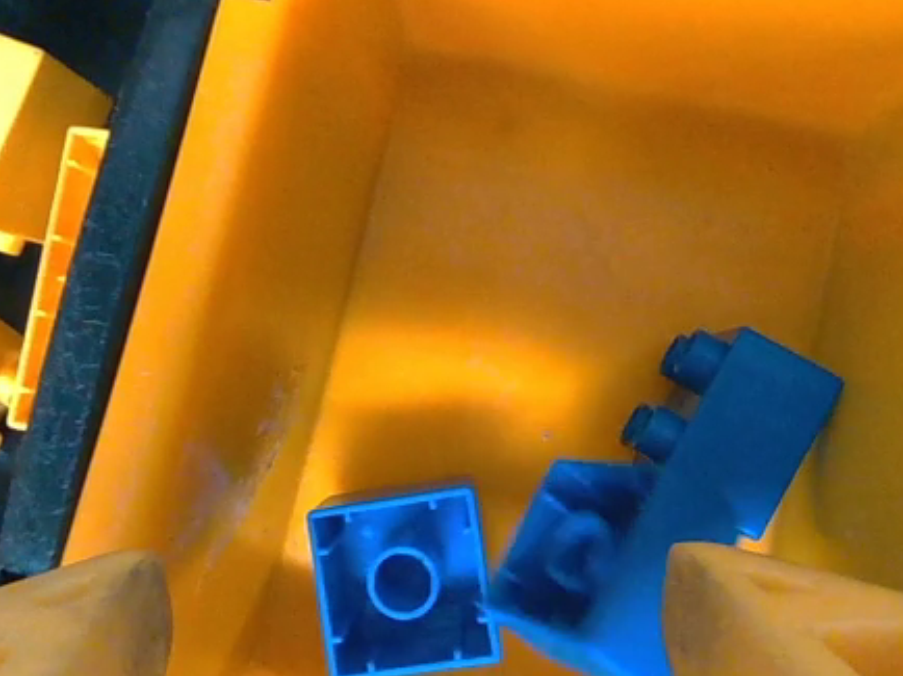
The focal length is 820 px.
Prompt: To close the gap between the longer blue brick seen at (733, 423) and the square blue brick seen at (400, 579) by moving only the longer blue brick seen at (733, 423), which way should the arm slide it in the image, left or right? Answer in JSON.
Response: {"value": "left"}

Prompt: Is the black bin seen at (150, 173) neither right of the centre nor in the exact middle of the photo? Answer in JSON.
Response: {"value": "yes"}

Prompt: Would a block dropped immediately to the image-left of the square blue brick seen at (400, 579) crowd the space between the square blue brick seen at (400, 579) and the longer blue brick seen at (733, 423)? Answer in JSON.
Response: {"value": "no"}

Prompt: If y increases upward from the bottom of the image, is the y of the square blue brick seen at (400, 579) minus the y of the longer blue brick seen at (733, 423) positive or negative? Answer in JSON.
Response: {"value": "negative"}

